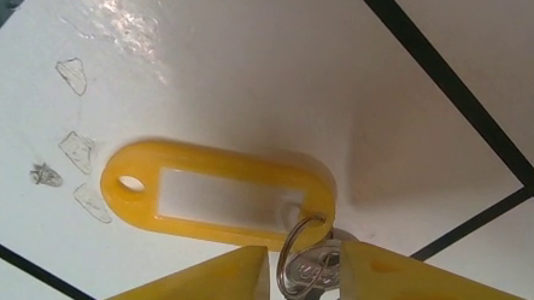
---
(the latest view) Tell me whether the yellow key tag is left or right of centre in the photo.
left
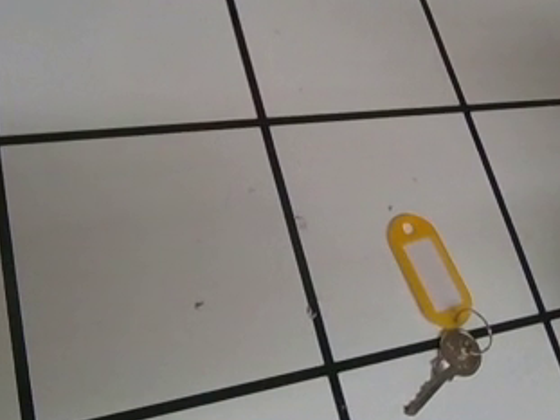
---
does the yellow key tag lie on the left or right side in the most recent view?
right
